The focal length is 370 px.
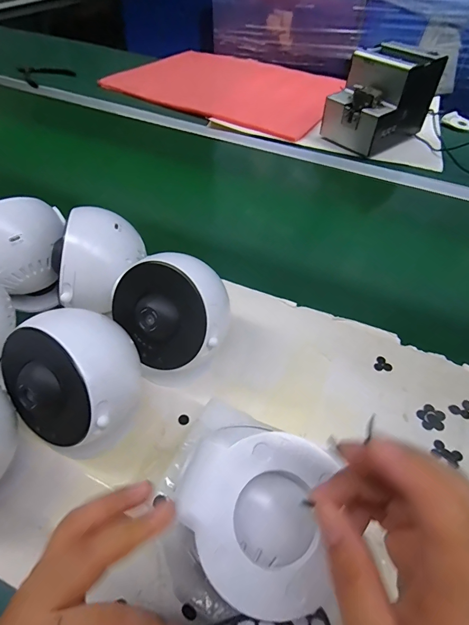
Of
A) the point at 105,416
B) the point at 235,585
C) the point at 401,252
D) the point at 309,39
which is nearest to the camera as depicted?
the point at 235,585

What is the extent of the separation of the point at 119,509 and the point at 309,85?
1.035 m

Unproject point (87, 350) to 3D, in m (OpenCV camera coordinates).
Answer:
(-0.109, 0.028, 0.272)

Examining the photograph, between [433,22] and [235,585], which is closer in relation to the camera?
[235,585]

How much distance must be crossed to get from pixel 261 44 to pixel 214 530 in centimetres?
119.0

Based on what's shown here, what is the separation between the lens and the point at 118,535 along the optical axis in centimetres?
17.6

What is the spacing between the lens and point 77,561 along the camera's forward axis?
0.174 meters

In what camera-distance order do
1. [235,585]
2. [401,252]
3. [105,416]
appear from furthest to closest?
[401,252] > [105,416] > [235,585]

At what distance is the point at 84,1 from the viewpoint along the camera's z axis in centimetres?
198.5

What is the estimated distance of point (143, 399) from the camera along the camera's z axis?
36.1 centimetres

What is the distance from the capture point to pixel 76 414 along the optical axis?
0.915ft

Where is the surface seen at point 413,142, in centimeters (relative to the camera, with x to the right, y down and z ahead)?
(37.7, -35.9, 77.5)

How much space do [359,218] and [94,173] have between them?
96.5 cm

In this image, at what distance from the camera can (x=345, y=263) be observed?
1.252m

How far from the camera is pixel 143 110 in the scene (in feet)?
2.736

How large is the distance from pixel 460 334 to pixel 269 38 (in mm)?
1035

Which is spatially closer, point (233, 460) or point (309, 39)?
point (233, 460)

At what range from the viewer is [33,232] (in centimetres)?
36.6

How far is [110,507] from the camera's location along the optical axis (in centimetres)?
18.5

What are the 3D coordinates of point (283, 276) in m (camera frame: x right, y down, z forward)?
(0.180, -0.132, 1.337)

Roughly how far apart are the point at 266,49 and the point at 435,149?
1.855 feet

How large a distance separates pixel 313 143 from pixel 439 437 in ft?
2.084
